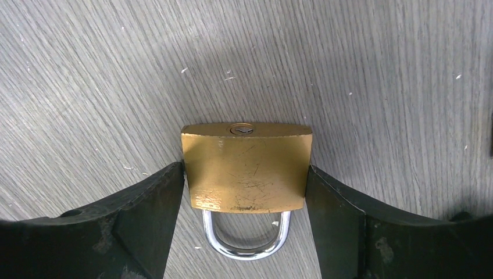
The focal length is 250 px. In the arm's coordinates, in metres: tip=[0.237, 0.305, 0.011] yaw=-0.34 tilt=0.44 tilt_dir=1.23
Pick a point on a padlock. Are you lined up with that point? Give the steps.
Padlock: pixel (247, 158)
Where the gripper would land: (242, 168)
Gap right in the picture ≈ 0.003 m
Gap up in the picture ≈ 0.017 m
Picture right, in the arm's axes = (cos(yaw), sin(yaw)) = (cos(-0.34), sin(-0.34)) = (0.943, -0.333)
Picture up, in the arm's axes = (-sin(yaw), cos(yaw)) = (0.333, 0.943)
Move = gap right × picture right + gap up × picture up = 0.003 × (0.943, -0.333) + 0.017 × (0.333, 0.943) = (0.008, 0.015) m
New position = tip + move = (0.237, 0.305) + (0.008, 0.015) = (0.245, 0.320) m
Length of the move = √(0.008² + 0.015²) = 0.017 m
Lined up (within 0.02 m)? 0.017 < 0.02, so yes
